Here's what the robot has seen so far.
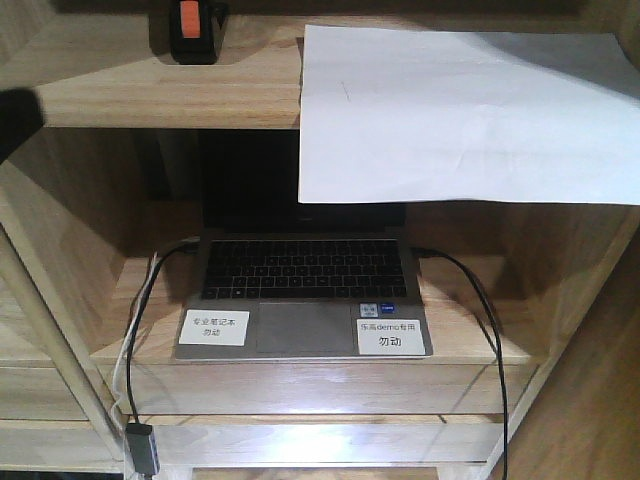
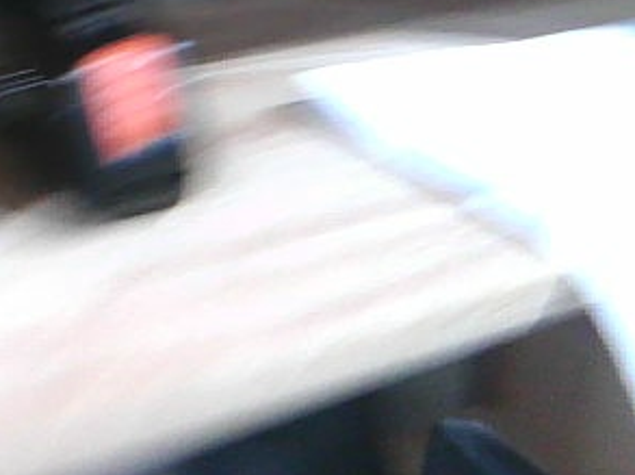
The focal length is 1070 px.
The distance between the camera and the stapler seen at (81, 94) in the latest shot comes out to 303 mm.
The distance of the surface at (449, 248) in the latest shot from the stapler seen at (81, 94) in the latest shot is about 114 mm.
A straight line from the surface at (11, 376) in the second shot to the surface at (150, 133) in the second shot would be 93 mm long.
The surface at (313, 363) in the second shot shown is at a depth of 261 mm.
